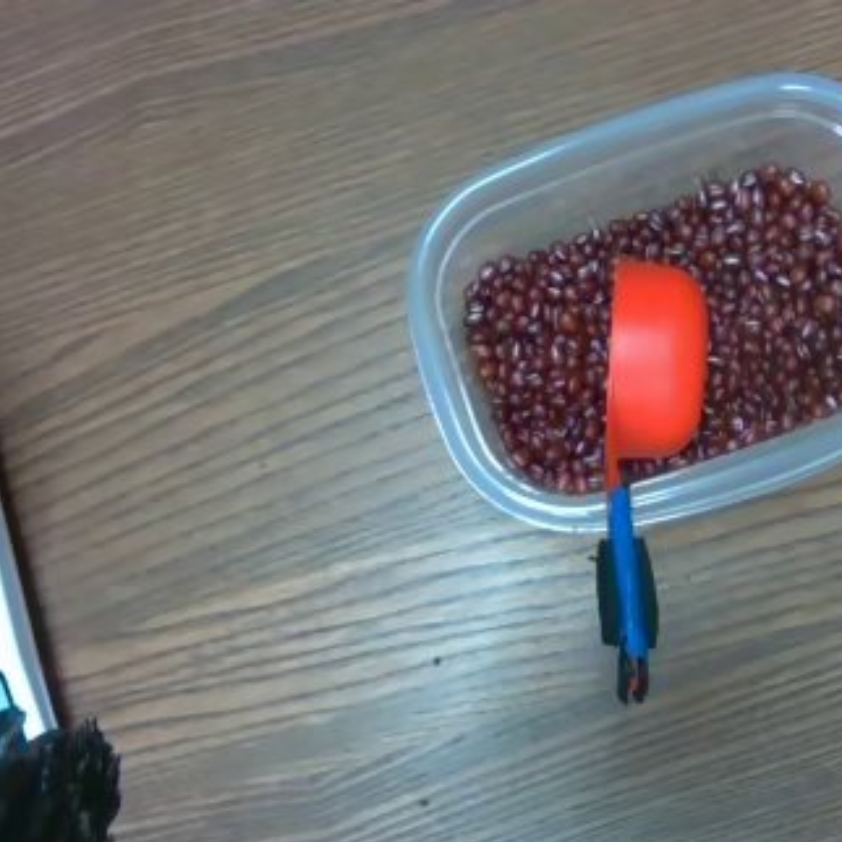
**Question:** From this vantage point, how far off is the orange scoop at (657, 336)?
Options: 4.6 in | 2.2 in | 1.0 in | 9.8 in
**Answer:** 9.8 in

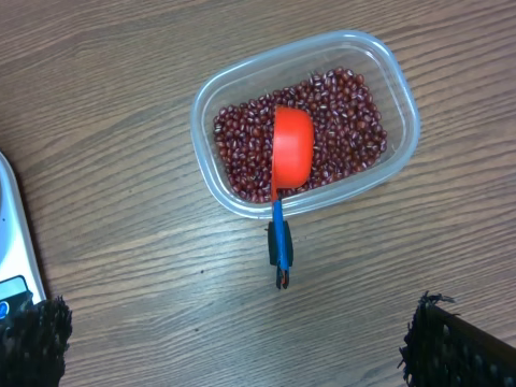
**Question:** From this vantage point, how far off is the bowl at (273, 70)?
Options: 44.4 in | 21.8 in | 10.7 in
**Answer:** 10.7 in

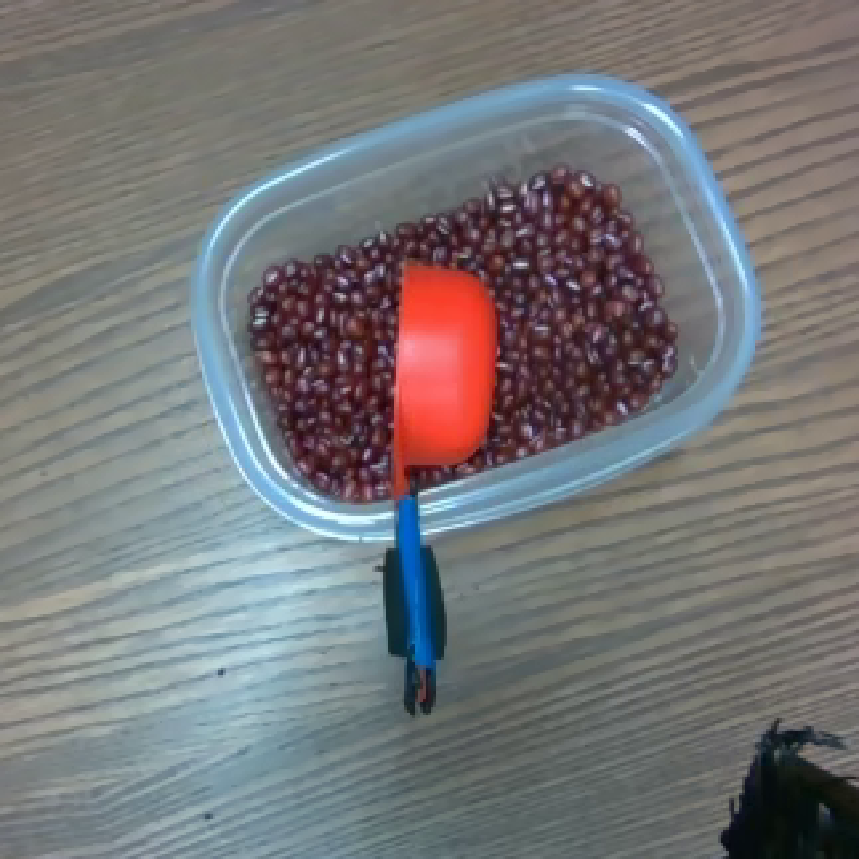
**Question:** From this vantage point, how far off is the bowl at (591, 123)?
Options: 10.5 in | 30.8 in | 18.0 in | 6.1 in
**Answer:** 10.5 in

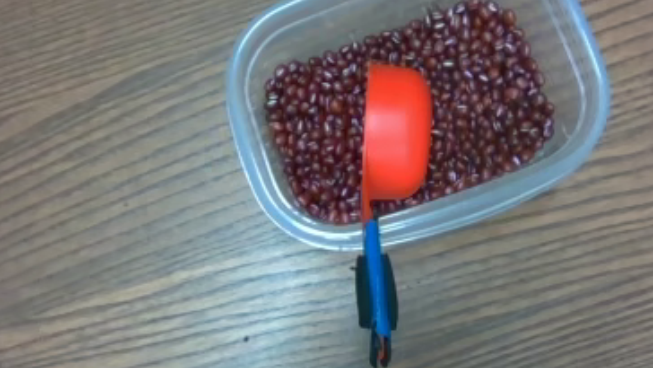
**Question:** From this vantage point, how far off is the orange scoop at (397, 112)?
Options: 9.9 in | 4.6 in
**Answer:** 9.9 in

